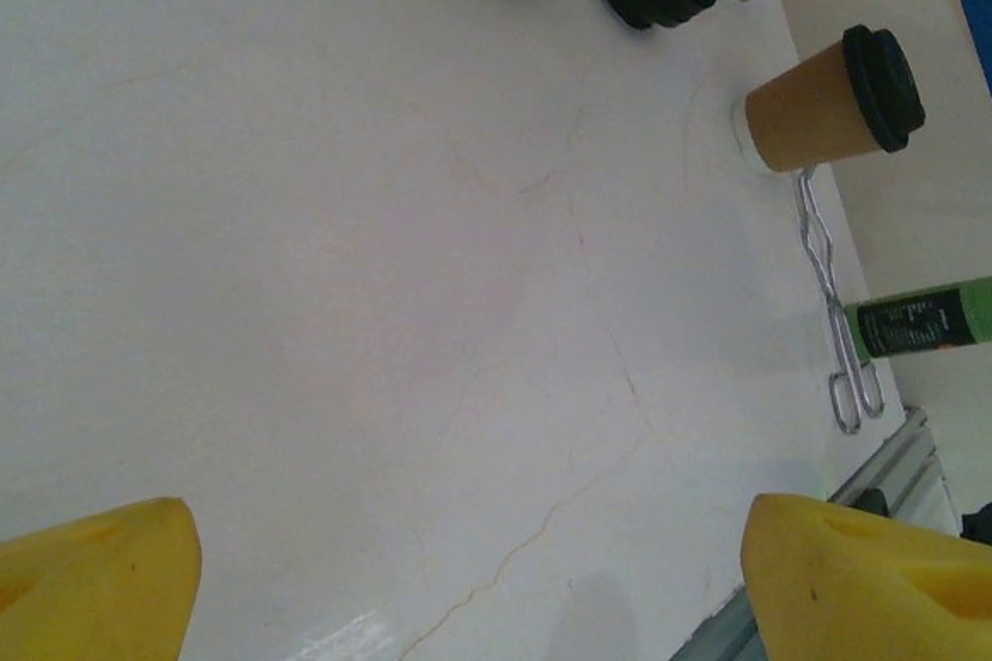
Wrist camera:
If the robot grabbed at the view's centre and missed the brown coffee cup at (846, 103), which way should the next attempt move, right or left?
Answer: Right.
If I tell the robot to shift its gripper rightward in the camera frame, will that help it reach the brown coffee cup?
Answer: Yes.
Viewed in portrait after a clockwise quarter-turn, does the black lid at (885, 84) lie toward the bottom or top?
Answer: Bottom.
